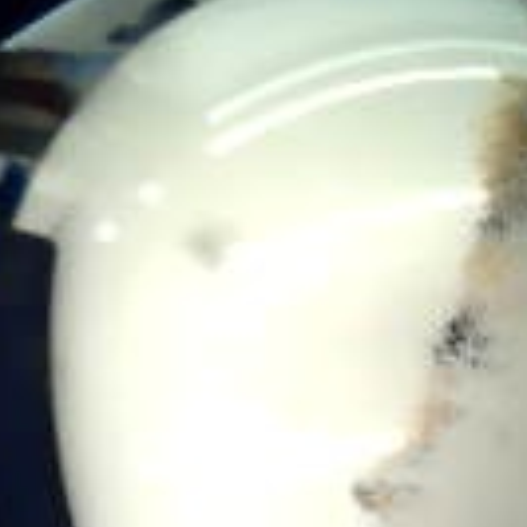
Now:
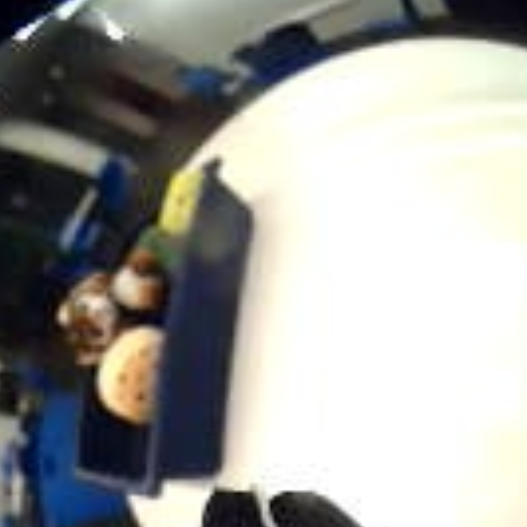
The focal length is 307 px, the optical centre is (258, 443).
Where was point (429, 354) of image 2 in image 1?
[226, 443]
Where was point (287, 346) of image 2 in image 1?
[94, 424]
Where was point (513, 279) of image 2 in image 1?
[348, 295]
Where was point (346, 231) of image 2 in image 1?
[131, 253]
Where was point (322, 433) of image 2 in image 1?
out of view
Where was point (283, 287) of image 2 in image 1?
[83, 343]
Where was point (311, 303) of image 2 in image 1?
[105, 365]
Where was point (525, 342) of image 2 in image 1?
[366, 420]
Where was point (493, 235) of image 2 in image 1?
[316, 214]
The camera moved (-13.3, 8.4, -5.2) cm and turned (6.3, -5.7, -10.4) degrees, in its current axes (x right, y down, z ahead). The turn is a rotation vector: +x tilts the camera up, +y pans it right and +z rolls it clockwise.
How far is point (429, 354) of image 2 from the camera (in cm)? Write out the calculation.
Same point in image 1: (226, 443)
Lens distortion: too large to triangulate
Depth by eye ≈ 21.2 cm
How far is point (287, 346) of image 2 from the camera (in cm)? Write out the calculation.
Same point in image 1: (94, 424)
Lens distortion: too large to triangulate
Depth by eye ≈ 29.3 cm
